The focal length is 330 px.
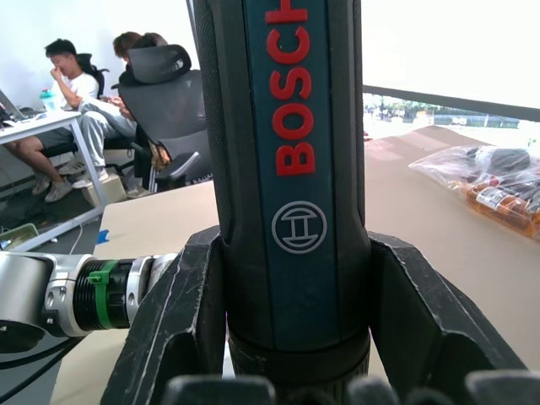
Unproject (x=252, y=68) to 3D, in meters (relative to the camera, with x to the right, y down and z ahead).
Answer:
(-0.003, -0.025, 0.062)

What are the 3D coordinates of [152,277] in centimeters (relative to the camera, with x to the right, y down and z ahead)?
(-10.1, 6.6, 28.2)

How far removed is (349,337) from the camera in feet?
0.257

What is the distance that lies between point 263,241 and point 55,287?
0.918 ft

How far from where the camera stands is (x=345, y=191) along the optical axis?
0.069m

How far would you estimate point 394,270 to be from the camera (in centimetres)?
7.0

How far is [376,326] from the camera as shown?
3.15 inches

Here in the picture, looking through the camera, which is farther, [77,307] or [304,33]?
[77,307]

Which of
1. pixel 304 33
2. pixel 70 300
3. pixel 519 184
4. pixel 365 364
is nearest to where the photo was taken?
pixel 304 33

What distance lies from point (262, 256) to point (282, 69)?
0.124 ft

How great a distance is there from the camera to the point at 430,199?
0.525 metres

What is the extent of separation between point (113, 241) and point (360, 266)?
53.5 centimetres

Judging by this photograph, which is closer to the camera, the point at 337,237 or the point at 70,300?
the point at 337,237

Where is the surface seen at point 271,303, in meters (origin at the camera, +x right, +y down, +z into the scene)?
(0.000, 0.023, 0.074)

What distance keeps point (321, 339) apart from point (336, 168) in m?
0.040

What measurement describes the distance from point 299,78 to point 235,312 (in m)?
0.055

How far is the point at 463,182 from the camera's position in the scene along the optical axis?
1.685 feet

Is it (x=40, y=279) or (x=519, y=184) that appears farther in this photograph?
(x=519, y=184)

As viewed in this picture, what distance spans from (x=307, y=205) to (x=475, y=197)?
50.3cm

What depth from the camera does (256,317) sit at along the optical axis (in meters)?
0.076

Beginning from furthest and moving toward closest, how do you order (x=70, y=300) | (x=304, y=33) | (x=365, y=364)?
(x=70, y=300)
(x=365, y=364)
(x=304, y=33)

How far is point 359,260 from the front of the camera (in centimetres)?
7.6

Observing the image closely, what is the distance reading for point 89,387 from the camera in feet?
0.977
